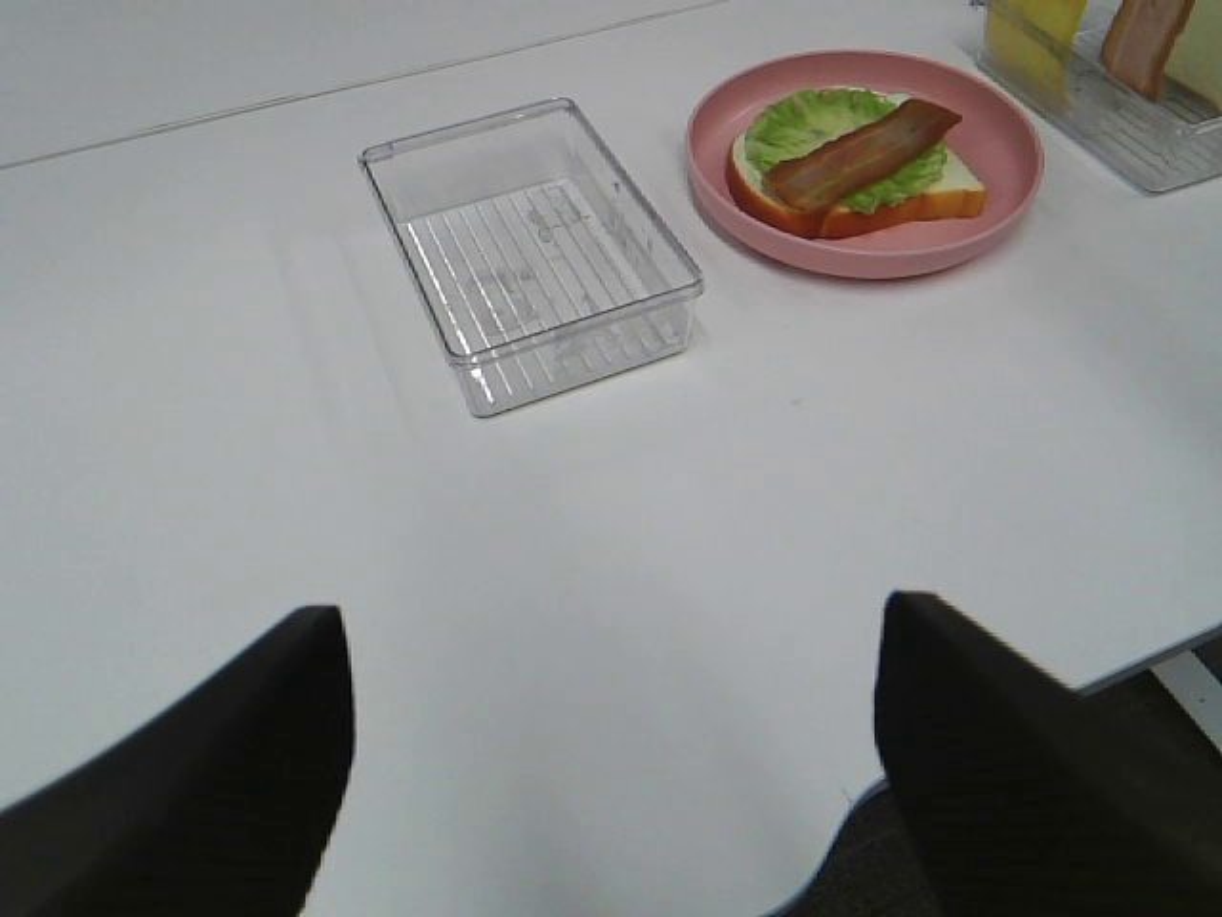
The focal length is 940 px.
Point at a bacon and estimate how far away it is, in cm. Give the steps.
Pixel: (863, 157)
Opposite edges: (779, 199), (954, 113)
Size in the image = √((954 - 779)² + (199 - 113)²) = 195 px
Real size ≈ 12.1 cm
Distance from the camera = focal length × real size / size in the image = 940 × 12.1 / 195 = 58.3 cm
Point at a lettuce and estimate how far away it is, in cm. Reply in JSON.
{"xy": [808, 119], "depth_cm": 58.8}
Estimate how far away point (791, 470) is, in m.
0.448
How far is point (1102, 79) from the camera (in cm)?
57.6
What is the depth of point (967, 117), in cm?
60.1
